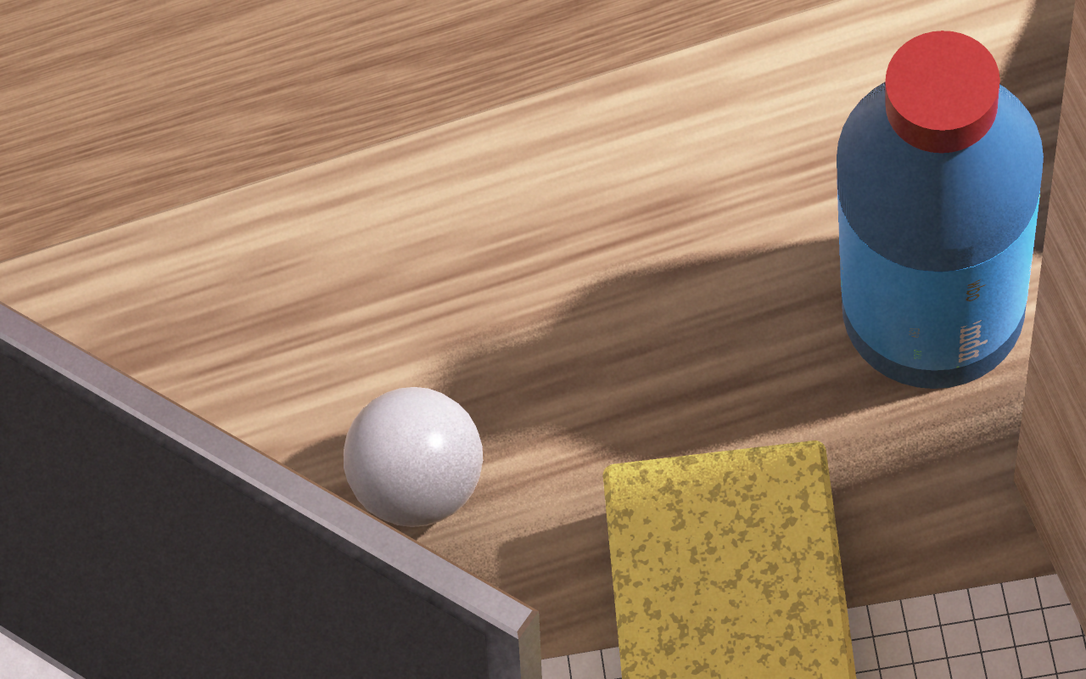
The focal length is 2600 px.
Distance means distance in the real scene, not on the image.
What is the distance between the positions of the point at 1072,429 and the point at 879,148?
0.09 metres

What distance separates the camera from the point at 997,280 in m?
0.75

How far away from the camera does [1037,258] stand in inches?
32.37

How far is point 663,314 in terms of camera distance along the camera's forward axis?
0.83 m

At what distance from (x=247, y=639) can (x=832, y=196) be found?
10.75 inches

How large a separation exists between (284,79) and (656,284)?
95.9 cm

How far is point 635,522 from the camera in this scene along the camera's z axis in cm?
76.1

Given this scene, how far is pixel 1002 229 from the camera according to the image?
2.351ft

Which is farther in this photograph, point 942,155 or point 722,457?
point 722,457

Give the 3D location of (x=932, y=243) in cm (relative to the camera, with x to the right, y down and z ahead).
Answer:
(10.7, -2.7, 71.6)

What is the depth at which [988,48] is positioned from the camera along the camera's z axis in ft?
2.80

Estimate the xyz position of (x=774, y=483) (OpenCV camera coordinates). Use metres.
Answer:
(0.068, 0.042, 0.760)

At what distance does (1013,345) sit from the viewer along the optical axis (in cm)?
80.9

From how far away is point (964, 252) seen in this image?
2.361 feet

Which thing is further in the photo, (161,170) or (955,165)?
(161,170)

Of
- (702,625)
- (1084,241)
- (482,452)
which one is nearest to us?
(1084,241)

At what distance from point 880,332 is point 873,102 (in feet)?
0.29
